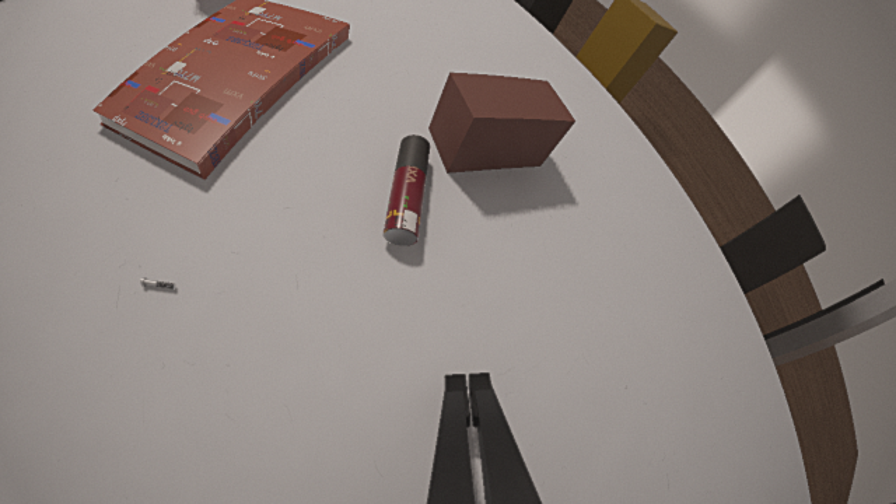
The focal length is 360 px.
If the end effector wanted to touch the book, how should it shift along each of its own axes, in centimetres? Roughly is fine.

Left 15cm, up 14cm and forward 10cm

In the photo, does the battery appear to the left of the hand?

Yep

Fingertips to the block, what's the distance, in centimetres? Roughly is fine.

Around 13cm

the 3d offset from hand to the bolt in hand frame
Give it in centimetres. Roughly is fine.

Left 15cm, up 5cm and forward 0cm

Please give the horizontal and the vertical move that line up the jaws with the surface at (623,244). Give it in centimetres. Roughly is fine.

Right 12cm and up 2cm

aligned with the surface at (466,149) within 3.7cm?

Nope

